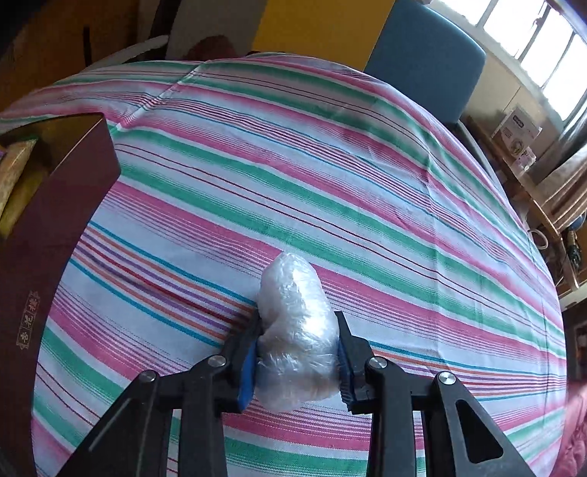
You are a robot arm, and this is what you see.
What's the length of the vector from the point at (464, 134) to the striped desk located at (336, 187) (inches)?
It's about 28.2 inches.
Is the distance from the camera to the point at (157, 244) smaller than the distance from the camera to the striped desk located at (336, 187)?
yes
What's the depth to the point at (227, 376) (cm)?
7.1 centimeters from the camera.
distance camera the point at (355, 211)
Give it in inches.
7.6 inches.
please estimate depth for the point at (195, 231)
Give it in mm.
It's roughly 142 millimeters from the lens.
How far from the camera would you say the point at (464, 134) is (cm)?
57.3 centimeters, roughly.
